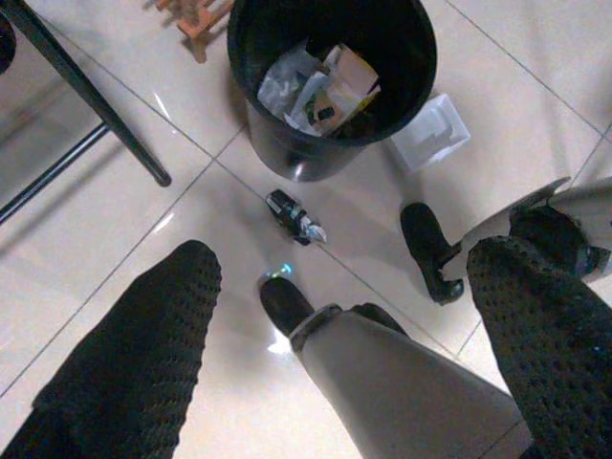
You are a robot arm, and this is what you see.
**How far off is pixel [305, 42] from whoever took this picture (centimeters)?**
It's roughly 58.4 cm from the lens.

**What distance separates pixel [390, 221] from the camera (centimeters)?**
About 67.9 cm from the camera.

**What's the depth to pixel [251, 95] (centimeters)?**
Looks like 42.9 cm.

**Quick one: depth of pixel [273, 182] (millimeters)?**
655 mm, roughly.

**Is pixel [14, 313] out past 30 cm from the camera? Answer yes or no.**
yes

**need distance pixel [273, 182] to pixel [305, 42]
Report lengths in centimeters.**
They're about 22.1 cm apart.

